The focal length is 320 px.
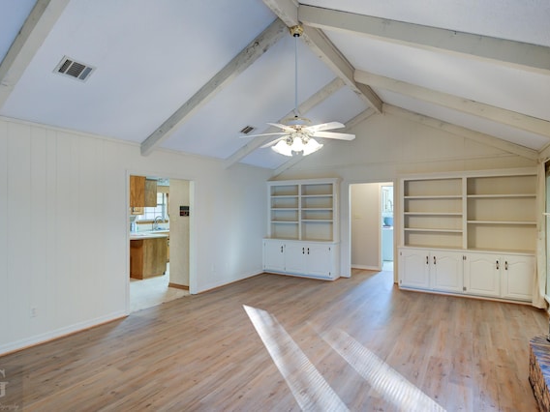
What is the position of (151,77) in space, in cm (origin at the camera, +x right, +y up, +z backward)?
(-143, 149, -371)

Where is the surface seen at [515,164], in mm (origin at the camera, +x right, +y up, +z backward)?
(4117, 704, -5411)

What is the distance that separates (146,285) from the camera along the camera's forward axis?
6493 mm

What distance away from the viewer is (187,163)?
18.5 ft

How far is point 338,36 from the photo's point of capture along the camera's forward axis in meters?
3.74

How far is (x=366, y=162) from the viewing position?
22.3ft

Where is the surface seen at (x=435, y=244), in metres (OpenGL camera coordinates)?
(3.08, -0.73, -6.09)

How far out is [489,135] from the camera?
5.44 meters

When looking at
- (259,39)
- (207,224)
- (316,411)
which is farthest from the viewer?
(207,224)

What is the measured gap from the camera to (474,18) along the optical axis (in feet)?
7.30

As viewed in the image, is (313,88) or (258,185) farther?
(258,185)

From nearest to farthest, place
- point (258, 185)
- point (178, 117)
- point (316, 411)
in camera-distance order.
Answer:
point (316, 411) < point (178, 117) < point (258, 185)

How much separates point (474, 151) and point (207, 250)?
5226 mm

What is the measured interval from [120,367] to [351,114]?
589cm

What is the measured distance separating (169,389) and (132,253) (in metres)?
5.08

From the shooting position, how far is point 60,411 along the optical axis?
245cm

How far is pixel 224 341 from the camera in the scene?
373 centimetres

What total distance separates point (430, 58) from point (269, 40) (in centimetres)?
177

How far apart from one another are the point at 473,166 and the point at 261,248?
15.2 ft

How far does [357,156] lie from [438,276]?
2.86m

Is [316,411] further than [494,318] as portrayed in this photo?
No

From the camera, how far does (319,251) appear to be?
6859 millimetres

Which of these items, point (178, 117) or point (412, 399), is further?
point (178, 117)
